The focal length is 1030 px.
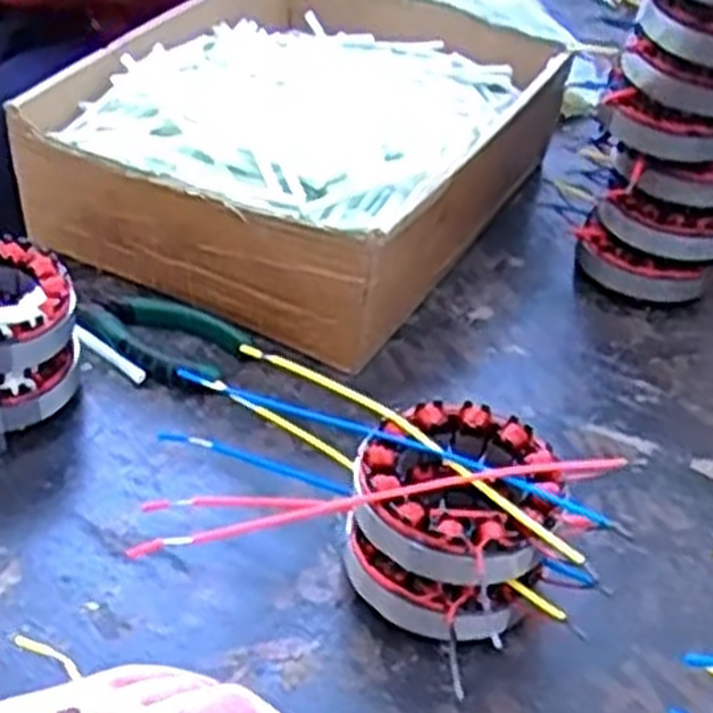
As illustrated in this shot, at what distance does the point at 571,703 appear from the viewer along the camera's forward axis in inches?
16.51

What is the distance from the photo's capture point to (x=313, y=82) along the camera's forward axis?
665mm

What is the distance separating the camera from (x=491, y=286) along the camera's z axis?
0.651 meters

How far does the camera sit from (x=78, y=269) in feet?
1.996

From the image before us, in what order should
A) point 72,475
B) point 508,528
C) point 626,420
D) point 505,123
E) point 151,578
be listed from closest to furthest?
point 508,528, point 151,578, point 72,475, point 626,420, point 505,123

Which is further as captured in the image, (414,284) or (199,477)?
(414,284)

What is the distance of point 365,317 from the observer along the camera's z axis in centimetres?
54.6

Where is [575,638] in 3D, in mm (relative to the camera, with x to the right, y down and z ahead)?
(95, 122, 444)

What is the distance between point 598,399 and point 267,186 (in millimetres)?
214

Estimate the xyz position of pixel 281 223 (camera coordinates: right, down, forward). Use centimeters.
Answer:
(-3.8, -6.8, 52.9)

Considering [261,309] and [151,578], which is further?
[261,309]

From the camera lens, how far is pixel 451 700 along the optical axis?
412 mm

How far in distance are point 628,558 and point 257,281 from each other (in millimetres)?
236

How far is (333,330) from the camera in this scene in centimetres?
55.1

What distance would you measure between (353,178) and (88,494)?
8.91 inches

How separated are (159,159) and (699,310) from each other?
33.9cm

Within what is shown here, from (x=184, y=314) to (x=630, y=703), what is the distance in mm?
312

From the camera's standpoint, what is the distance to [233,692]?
33.3 cm

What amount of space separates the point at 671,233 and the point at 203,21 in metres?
0.336

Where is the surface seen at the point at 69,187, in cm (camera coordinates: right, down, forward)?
(-16.2, -9.5, 58.2)

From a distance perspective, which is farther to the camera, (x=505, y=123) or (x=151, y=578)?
(x=505, y=123)

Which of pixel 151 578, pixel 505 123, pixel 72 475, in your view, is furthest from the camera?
pixel 505 123

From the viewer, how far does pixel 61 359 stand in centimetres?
50.3
